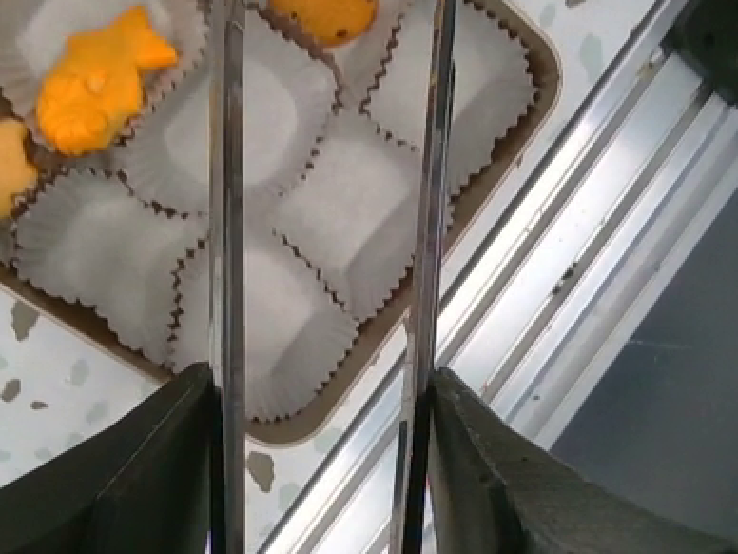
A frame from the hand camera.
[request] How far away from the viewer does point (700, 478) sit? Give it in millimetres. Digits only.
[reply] 387
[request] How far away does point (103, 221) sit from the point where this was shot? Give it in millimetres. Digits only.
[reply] 274
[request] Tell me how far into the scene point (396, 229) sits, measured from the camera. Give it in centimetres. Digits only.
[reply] 31.5
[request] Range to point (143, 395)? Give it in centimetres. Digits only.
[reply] 31.5
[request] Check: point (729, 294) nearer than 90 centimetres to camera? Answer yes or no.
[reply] yes
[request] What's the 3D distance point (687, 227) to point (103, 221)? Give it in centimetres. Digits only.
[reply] 26.9
